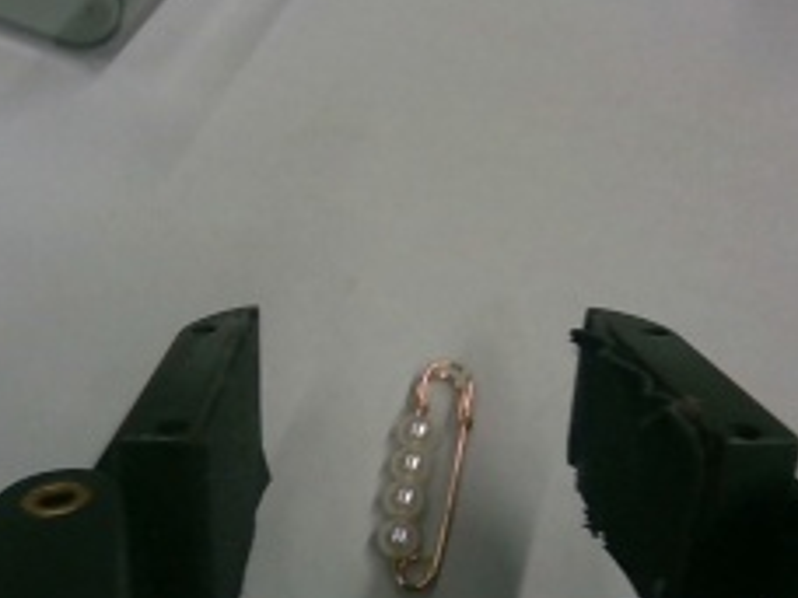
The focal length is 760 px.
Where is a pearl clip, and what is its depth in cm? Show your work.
Pixel: (414, 435)
Edge pixels: (386, 467), (458, 481)
Size in pixels = sqrt((458 - 386)^2 + (481 - 467)^2) = 73 px
Physical size: about 1.2 cm
Distance = focal length * physical size / size in pixels = 760 * 1.2 / 73 = 12.5 cm
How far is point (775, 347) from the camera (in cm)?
14.3
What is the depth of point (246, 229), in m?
0.141
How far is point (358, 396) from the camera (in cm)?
12.7
